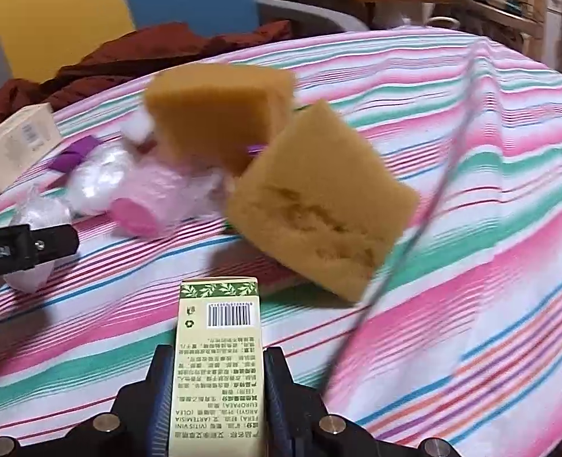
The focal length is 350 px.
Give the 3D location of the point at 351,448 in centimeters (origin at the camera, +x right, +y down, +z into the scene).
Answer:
(1.8, 4.8, 6.7)

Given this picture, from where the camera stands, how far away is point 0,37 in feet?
2.123

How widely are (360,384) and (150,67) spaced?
22.56 inches

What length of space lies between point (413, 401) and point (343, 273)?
59 millimetres

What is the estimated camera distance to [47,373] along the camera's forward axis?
13.4cm

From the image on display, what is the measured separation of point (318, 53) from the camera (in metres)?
0.441

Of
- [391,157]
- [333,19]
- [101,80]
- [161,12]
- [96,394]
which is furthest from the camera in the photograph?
[161,12]

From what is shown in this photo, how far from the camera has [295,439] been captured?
0.073m

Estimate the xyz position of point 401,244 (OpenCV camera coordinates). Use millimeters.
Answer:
(66, 8, 185)

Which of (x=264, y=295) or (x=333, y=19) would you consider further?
(x=333, y=19)

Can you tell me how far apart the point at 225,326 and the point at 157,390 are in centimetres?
3.6

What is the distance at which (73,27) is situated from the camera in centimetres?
73.6

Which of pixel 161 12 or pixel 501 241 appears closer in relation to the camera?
pixel 501 241

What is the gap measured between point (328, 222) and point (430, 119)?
21.8 centimetres

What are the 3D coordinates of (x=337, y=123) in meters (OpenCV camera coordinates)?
(0.024, -0.043, 0.139)

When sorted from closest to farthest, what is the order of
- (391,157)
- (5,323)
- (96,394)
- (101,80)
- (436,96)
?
(96,394) → (5,323) → (391,157) → (436,96) → (101,80)

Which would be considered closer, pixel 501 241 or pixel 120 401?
pixel 120 401

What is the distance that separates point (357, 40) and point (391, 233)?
0.461 meters

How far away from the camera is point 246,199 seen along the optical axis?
13.5 centimetres

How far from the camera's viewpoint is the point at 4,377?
0.430ft

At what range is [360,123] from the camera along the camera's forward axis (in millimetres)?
288

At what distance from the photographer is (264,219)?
13.7cm

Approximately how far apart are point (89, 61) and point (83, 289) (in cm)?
53.8
